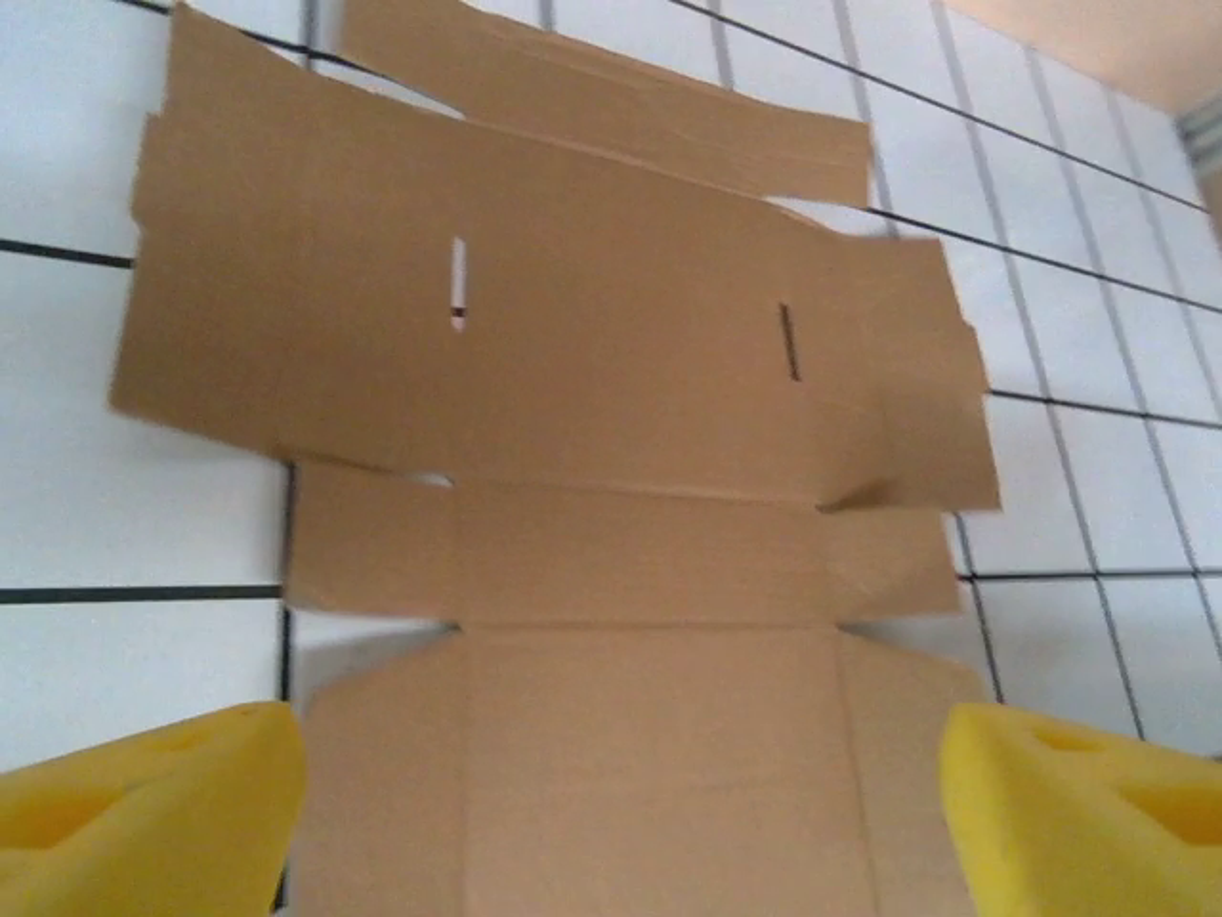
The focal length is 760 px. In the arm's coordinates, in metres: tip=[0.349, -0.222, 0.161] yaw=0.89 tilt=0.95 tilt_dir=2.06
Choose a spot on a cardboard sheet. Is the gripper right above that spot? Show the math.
Cardboard sheet: at (478, 553)
Going straight down, the gripper lands at: (363, 753)
Error right in the picture ≈ 0.029 m
Error up in the picture ≈ 0.062 m
Picture right, in the arm's axes = (cos(yaw), sin(yaw)) = (cos(0.89), sin(0.89)) = (0.629, 0.777)
Picture up, in the arm's axes = (-sin(yaw), cos(yaw)) = (-0.777, 0.629)
Move = error right × picture right + error up × picture up = 0.029 × (0.629, 0.777) + 0.062 × (-0.777, 0.629) = (-0.030, 0.062) m
New position = tip + move = (0.349, -0.222) + (-0.030, 0.062) = (0.319, -0.160) m
Distance to move = √((-0.030)² + 0.062²) = 0.069 m
Lined up (within 0.02 m)? 0.069 ≥ 0.02, so no
